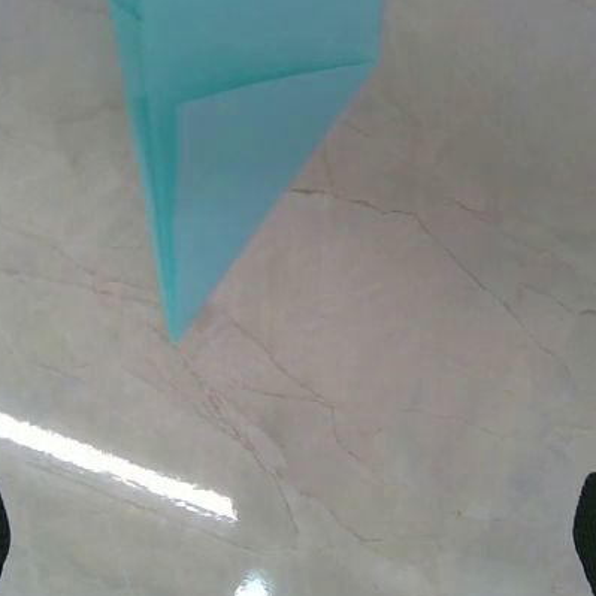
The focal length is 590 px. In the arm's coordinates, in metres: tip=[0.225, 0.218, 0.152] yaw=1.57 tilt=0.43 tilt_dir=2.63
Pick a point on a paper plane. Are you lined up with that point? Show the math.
Paper plane: at (236, 103)
Where the gripper would land: (210, 343)
Gap right in the image: about 0.012 m
Gap up in the image: about 0.092 m
Image right, in the arm's axes = (cos(yaw), sin(yaw)) = (cos(1.57), sin(1.57)) = (0.001, 1.000)
Image up, in the arm's axes = (-sin(yaw), cos(yaw)) = (-1.000, 0.001)
Move = gap right * image right + gap up * image up = 0.012 * (0.001, 1.000) + 0.092 * (-1.000, 0.001) = (-0.092, 0.012) m
New position = tip + move = (0.225, 0.218) + (-0.092, 0.012) = (0.133, 0.230) m
Length of the move = sqrt((-0.092)^2 + 0.012^2) = 0.093 m
Lined up (within 0.02 m)? 0.093 >= 0.02, so no
